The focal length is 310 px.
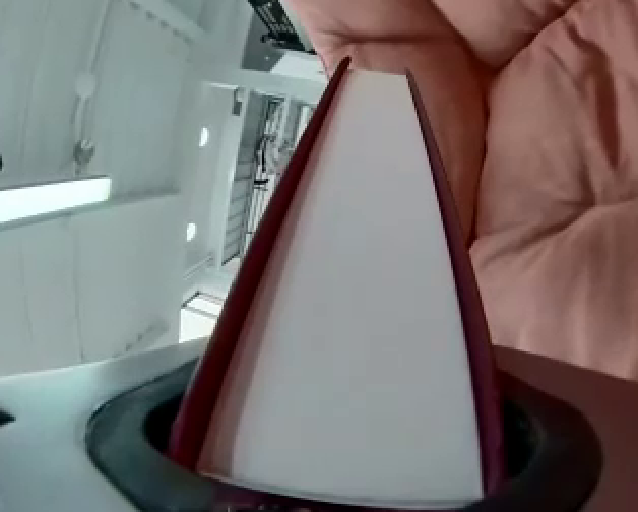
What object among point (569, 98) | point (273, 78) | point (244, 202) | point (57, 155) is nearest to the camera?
point (569, 98)

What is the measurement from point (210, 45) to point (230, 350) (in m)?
3.875

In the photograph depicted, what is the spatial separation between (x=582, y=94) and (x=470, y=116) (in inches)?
5.29

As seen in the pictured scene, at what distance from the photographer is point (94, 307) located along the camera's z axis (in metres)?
2.740

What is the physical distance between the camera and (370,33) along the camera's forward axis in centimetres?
34.1

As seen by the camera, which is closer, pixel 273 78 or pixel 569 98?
pixel 569 98

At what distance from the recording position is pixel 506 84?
25.1cm

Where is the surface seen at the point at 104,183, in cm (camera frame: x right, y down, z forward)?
(-167.7, -48.7, 208.5)

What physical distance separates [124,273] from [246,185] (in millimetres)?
1641

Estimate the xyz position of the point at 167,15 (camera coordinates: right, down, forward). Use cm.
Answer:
(-154.4, -225.0, 223.1)

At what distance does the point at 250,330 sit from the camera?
81mm

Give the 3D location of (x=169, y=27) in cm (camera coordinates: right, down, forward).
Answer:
(-160.4, -225.8, 242.0)

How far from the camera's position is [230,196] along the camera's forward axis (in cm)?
294.0

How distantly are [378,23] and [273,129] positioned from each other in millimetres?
2753

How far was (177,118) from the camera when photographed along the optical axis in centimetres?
317.7

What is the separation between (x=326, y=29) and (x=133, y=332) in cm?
408.6

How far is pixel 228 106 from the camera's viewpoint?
346.0 centimetres

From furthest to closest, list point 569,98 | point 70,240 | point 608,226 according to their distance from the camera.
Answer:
1. point 70,240
2. point 569,98
3. point 608,226

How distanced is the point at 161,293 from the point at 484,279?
430.3 cm

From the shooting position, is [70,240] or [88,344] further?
[88,344]

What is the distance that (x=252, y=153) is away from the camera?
302.9 centimetres

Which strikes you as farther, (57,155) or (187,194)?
(187,194)

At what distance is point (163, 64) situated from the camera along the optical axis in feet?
8.513
